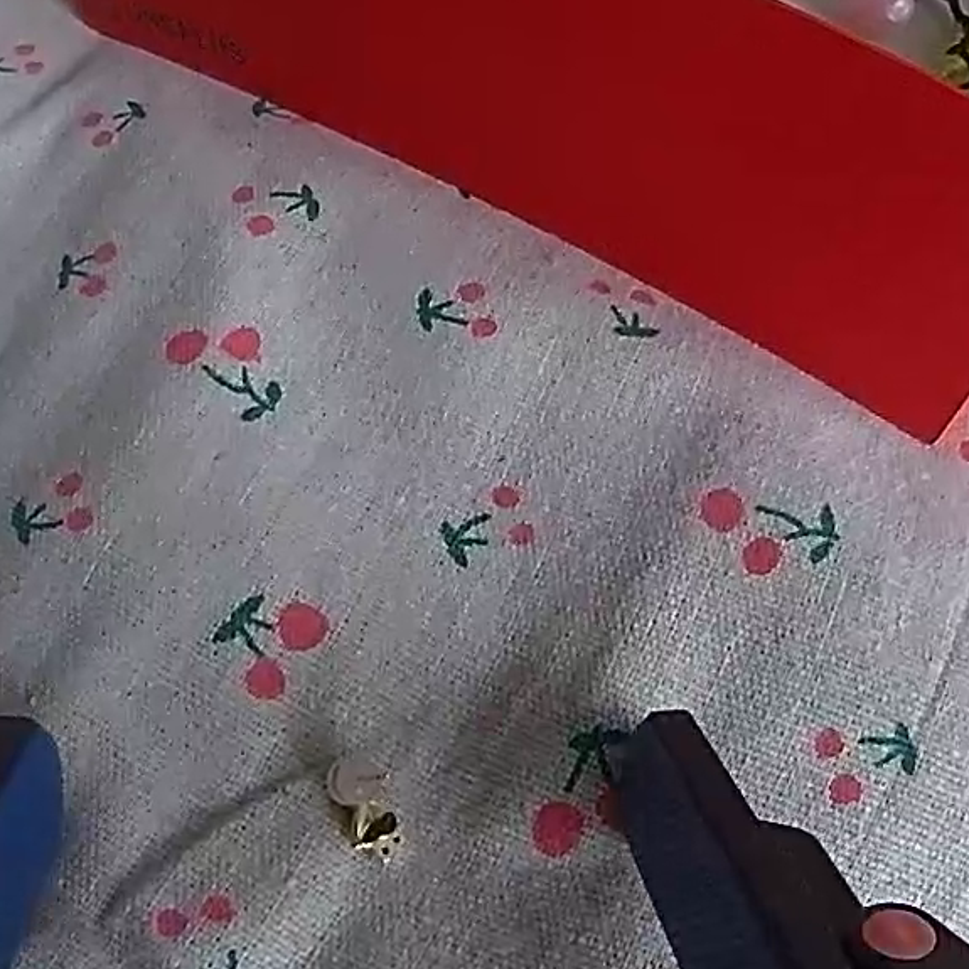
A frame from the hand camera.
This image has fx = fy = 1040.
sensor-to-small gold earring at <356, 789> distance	5 inches
